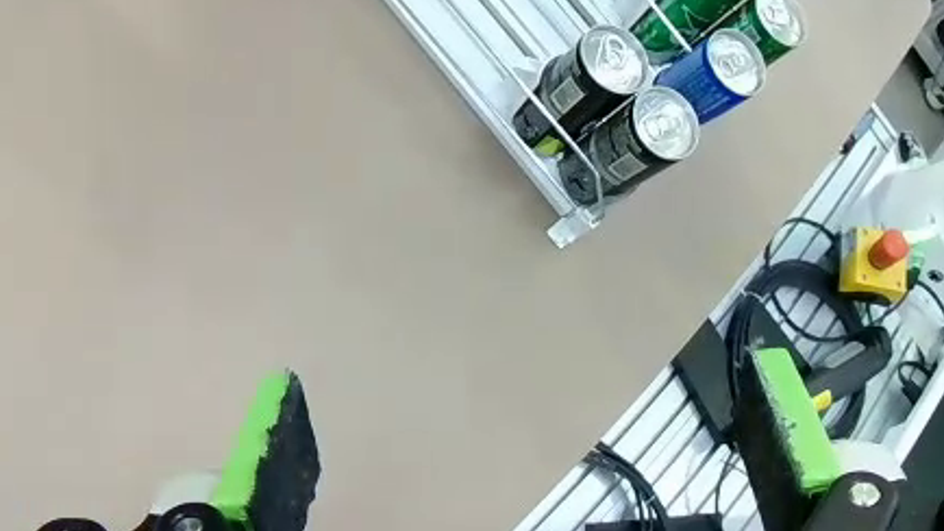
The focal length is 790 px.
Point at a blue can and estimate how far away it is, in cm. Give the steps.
Position in the image: (718, 75)
Endpoints: (695, 49), (736, 105)
Apparent size = √((736 − 695)² + (105 − 49)²) = 69 px
Actual size ≈ 4.8 cm
Distance from the camera = focal length × actual size / apparent size = 790 × 4.8 / 69 = 55.0 cm
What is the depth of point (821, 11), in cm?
80.4
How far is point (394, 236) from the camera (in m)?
0.548
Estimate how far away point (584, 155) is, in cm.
53.5
